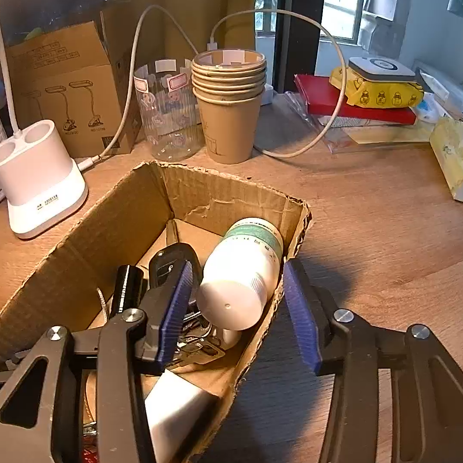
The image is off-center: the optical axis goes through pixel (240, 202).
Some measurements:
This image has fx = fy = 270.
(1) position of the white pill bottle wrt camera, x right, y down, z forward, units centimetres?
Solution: 0.3, 3.5, 12.5
